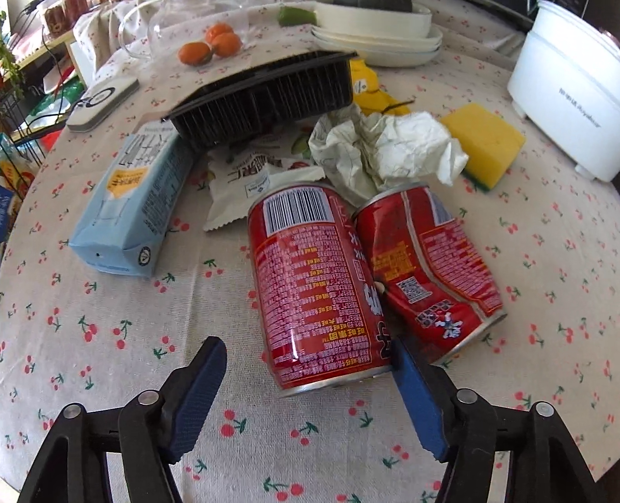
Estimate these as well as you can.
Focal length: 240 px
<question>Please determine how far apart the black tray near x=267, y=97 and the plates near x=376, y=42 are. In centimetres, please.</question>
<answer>Looks like 21.6 centimetres.</answer>
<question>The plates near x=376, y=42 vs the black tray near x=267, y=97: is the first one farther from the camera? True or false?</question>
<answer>true</answer>
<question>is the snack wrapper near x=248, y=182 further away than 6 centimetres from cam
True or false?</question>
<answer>true</answer>
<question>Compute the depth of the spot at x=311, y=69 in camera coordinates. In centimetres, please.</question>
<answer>Somewhere near 10.9 centimetres.</answer>
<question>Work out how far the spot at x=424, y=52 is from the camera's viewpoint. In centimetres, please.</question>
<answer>Maybe 23.1 centimetres.</answer>
